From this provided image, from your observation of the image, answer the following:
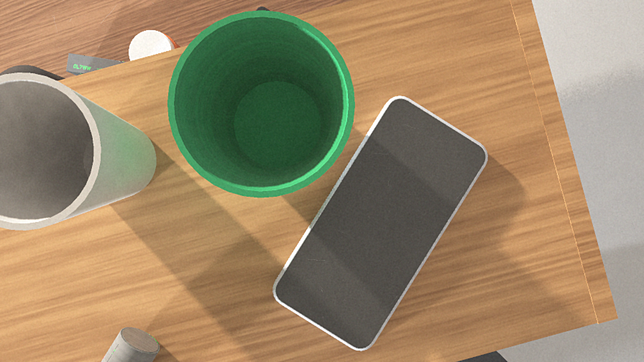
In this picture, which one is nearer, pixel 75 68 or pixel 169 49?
pixel 169 49

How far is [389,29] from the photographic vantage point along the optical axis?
308 mm

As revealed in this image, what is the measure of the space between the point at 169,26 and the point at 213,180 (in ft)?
2.195

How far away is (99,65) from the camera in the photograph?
73.9 centimetres

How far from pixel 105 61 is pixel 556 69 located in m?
1.437

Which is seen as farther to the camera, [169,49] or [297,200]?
[169,49]

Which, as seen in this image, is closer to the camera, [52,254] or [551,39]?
[52,254]

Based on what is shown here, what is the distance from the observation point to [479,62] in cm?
30.9

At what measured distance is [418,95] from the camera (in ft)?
1.012

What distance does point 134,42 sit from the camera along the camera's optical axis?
67.2cm

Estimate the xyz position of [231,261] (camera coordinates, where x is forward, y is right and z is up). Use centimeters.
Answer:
(30.9, -5.7, -5.1)

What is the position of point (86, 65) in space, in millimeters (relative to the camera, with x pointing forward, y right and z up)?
(739, -355, 175)

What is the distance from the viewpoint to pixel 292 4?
31.81 inches

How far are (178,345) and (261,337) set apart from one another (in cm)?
5.3

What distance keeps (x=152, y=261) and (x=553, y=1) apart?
171.4 centimetres

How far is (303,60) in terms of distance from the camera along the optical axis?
0.259 meters

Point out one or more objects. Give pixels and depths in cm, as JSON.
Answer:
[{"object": "phone", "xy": [379, 223], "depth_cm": 30.1}, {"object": "cup", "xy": [63, 154], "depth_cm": 28.4}]

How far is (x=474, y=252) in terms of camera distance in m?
0.309
